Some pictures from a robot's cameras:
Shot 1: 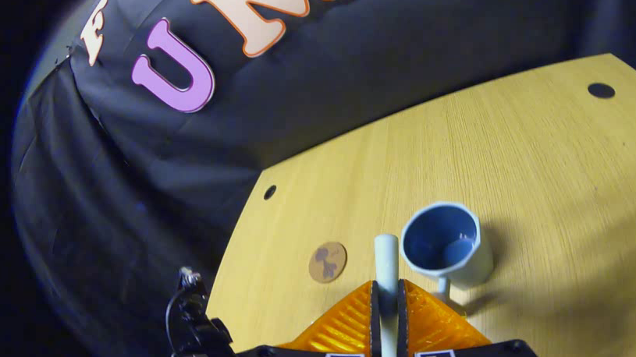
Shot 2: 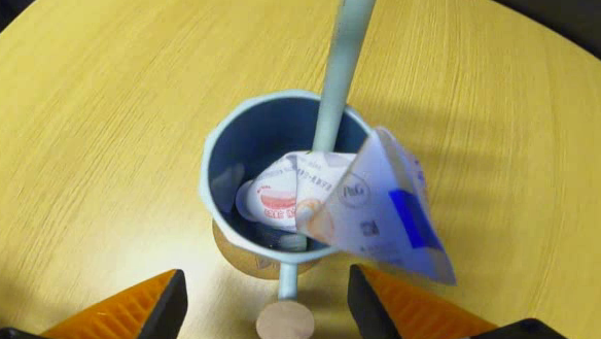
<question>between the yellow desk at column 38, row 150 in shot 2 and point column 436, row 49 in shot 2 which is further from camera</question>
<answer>Point column 436, row 49 in shot 2 lies farther out.</answer>
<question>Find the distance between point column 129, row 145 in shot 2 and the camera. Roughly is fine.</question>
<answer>Approximately 25 cm.</answer>
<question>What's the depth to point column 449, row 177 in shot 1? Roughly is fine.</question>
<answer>Roughly 35 cm.</answer>
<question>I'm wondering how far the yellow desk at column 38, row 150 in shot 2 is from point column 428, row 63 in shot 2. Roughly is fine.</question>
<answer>About 41 cm apart.</answer>
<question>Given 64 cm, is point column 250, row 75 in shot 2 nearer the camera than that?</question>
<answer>Yes</answer>
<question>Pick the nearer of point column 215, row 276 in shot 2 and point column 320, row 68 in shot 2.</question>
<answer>Point column 215, row 276 in shot 2 sits closer.</answer>
